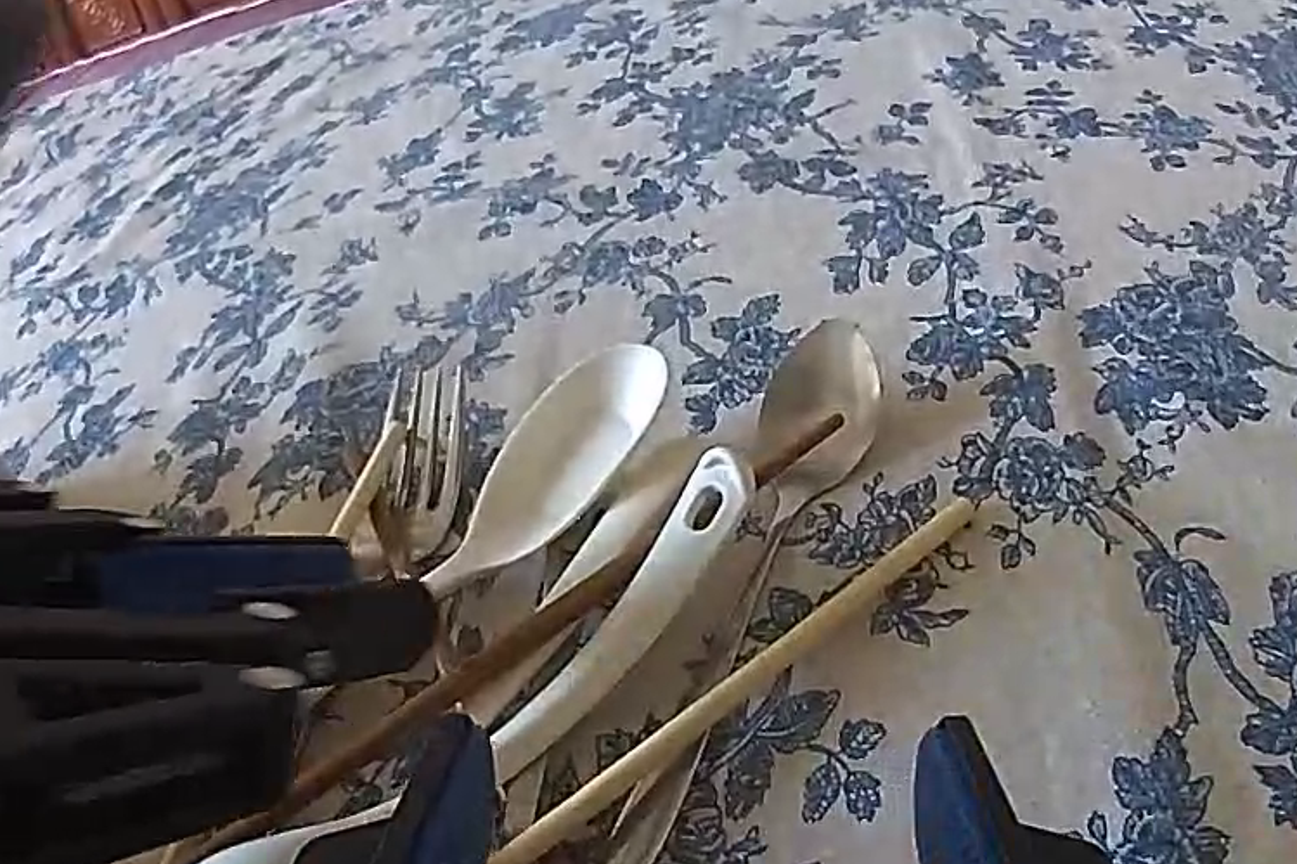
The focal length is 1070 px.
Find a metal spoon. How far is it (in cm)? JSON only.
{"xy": [830, 373], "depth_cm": 25.4}
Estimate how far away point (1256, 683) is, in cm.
18.5
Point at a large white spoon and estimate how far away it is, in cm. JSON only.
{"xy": [589, 419], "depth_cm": 25.2}
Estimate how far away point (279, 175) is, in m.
0.45
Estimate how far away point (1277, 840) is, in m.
0.16
